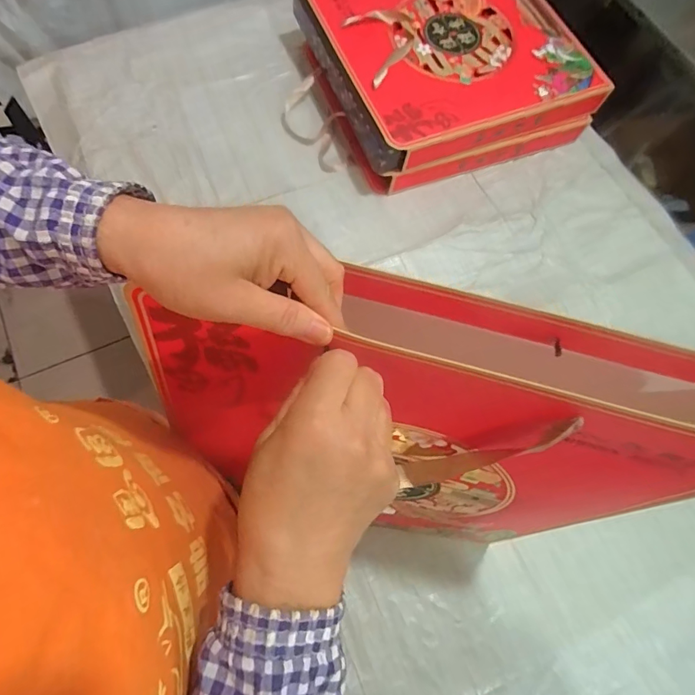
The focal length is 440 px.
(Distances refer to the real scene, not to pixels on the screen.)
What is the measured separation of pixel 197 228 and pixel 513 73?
82.3cm

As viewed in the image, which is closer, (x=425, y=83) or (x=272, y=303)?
(x=272, y=303)

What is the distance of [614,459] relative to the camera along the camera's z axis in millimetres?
332

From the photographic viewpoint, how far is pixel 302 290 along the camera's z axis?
0.243 meters

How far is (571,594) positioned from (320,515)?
61.1 cm

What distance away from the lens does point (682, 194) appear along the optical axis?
148.6 centimetres

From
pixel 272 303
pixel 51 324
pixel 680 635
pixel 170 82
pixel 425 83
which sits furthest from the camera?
pixel 51 324

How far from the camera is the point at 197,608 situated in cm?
28.1

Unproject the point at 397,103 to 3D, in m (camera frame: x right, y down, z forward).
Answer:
(0.085, -0.426, 0.759)

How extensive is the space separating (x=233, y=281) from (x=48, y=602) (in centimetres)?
15.3

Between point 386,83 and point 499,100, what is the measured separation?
7.95 inches

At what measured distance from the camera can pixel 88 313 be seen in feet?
4.118

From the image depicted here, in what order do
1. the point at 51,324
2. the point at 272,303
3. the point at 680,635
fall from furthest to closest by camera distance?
1. the point at 51,324
2. the point at 680,635
3. the point at 272,303

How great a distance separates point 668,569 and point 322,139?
36.22 inches

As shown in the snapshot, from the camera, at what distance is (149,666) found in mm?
214

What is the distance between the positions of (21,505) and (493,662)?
65.1cm

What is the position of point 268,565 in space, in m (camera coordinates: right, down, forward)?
(-0.040, 0.109, 0.227)

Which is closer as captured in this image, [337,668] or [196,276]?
[196,276]

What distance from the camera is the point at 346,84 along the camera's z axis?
773mm

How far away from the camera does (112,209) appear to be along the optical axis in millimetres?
212

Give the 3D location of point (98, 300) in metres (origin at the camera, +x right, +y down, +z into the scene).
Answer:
(-0.736, -0.141, 1.259)

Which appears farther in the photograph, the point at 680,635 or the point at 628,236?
the point at 628,236

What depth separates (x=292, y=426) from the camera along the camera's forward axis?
228 mm
